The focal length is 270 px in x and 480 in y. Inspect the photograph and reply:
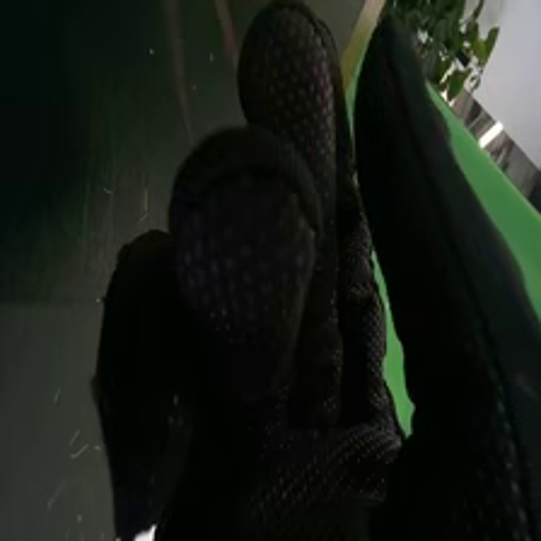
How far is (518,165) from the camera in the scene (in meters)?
2.767
